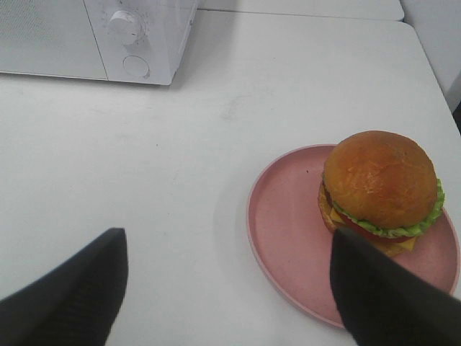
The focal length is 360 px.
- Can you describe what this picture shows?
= A burger sits on a round pink plate on a white table, with dark blurry gripper fingers at the bottom and a grey object at the top left.
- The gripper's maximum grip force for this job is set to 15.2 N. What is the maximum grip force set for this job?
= 15.2 N
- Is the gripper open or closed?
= It is open.
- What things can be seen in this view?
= A burger, a pink plate, a white table, a grey object and two gripper fingers.
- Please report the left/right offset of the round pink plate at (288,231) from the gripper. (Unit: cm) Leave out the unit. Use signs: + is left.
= -6.5
